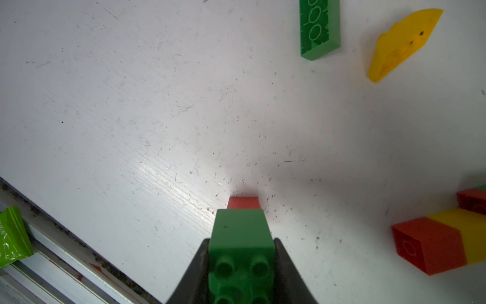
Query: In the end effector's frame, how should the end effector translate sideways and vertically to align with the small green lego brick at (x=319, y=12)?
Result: It's 73 mm to the right and 125 mm up.
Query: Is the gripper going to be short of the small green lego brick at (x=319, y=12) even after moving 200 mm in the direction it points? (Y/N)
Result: N
